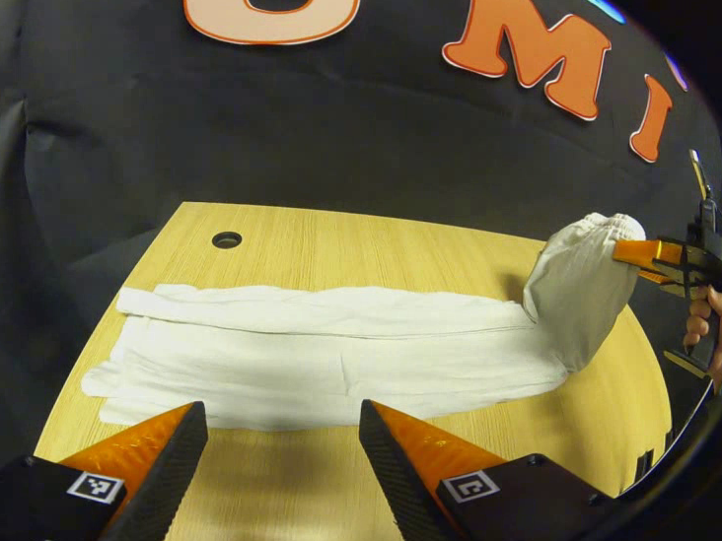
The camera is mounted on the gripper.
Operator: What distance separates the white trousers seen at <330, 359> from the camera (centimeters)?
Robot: roughly 33.4 cm
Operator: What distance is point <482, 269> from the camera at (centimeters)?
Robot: roughly 55.8 cm
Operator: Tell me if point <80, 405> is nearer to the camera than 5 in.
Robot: no
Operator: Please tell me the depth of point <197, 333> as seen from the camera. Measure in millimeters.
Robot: roughly 323 mm
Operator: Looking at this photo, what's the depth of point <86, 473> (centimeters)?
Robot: roughly 4.7 cm
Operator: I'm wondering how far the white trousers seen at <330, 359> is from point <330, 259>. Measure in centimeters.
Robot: roughly 21.8 cm
